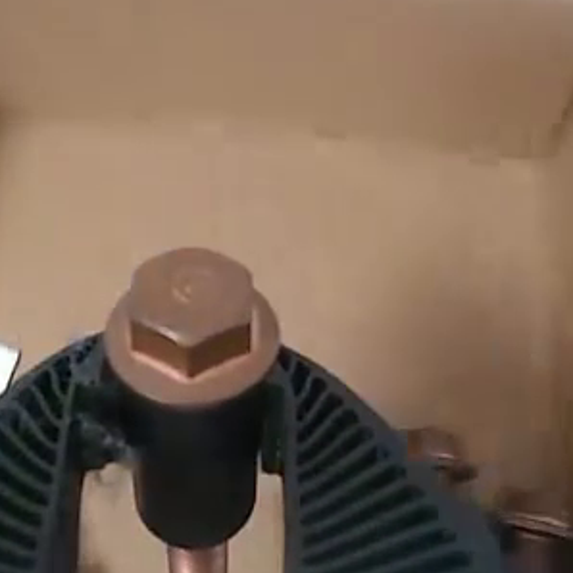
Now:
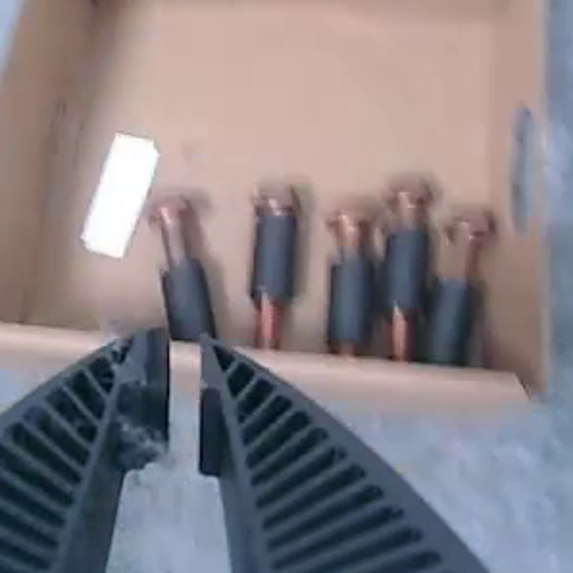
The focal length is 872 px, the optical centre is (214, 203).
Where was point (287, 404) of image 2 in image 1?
on the gripper
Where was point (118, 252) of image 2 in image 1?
out of view
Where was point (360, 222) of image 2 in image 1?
hidden
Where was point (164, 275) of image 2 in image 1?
out of view
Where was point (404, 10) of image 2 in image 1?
[412, 139]
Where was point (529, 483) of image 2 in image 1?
out of view
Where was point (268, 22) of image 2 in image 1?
[205, 152]
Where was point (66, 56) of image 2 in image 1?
out of view
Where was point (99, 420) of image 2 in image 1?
on the gripper
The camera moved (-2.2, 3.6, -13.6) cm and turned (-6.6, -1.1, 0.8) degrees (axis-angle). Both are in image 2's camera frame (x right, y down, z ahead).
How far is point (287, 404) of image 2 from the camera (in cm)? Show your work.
Same point in image 1: it moves with the camera, so can't triangulate
Depth: about 11.5 cm
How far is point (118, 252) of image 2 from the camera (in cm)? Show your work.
Same point in image 1: out of view, so can't triangulate
Depth: about 35.2 cm
